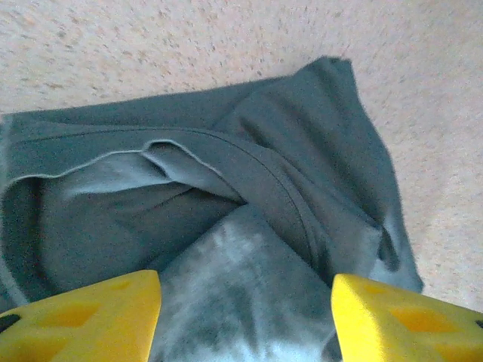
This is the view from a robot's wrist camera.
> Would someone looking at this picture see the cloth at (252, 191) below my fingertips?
No.
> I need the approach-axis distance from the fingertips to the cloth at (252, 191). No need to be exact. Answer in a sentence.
For the fingertips to be even with the cloth at (252, 191), the arm must advance 10 centimetres.
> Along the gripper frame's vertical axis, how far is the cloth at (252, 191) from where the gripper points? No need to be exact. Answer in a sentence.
The TCP, moving up or down in the end effector's frame to center on the cloth at (252, 191), needs to go 2 centimetres down.
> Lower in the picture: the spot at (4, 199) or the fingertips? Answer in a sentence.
The fingertips are lower in the picture.
